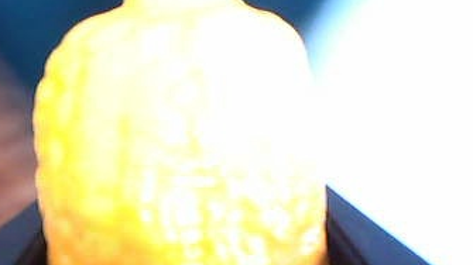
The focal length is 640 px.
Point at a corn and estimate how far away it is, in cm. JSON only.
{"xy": [181, 183], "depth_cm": 7.9}
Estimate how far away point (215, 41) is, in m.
0.087
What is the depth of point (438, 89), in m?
0.395
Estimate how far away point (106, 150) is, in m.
0.082
